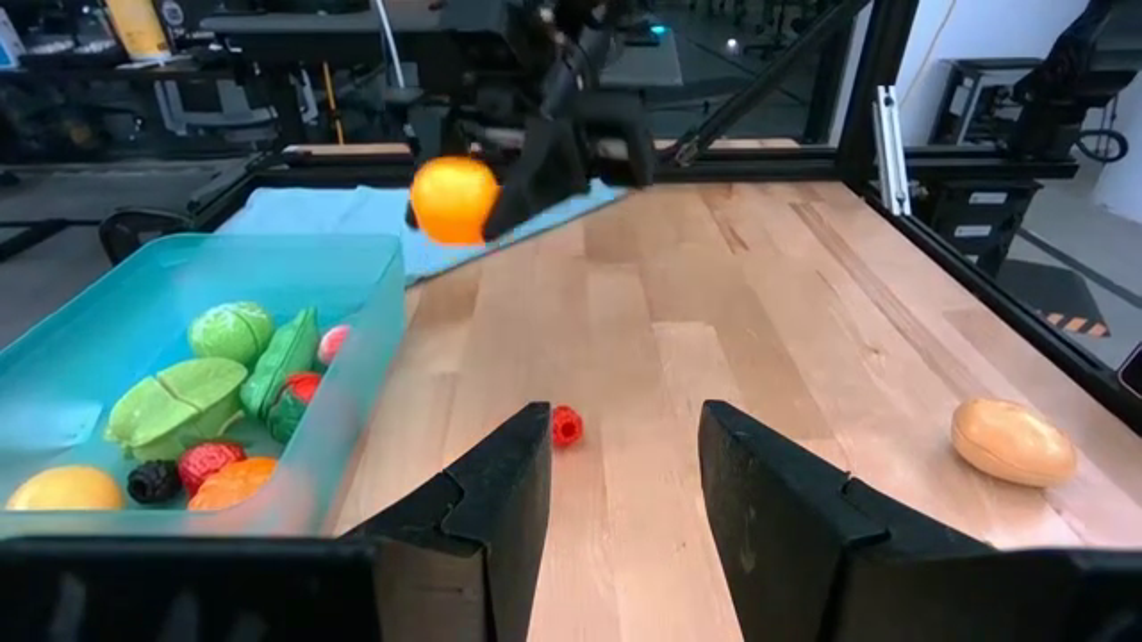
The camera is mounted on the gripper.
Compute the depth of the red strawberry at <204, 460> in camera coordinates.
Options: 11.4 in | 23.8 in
11.4 in
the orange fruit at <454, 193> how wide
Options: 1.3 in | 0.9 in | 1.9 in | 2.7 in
1.9 in
